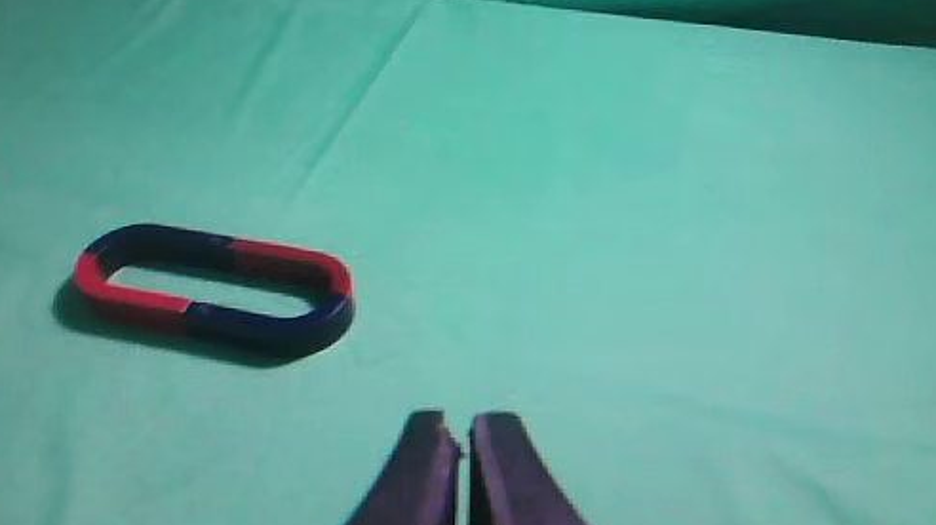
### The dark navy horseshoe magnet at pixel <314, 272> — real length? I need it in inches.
6.0 inches

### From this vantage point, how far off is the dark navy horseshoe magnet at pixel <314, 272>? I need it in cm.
49.8 centimetres

